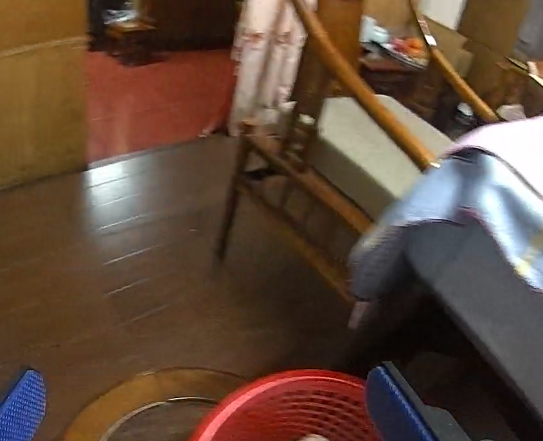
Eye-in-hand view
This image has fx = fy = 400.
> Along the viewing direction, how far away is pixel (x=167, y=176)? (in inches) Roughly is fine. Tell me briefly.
From the lens, pixel (x=167, y=176) is about 58 inches away.
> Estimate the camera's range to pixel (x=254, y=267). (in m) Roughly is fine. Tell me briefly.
The estimated depth of pixel (x=254, y=267) from the camera is 1.18 meters.
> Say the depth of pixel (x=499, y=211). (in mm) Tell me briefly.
Looking through the camera, pixel (x=499, y=211) is about 203 millimeters away.
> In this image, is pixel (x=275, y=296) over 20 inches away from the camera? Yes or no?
Yes.
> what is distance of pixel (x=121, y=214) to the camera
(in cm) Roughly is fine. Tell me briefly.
In this image, the depth of pixel (x=121, y=214) is roughly 123 centimeters.
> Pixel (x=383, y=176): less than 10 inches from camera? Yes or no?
No.
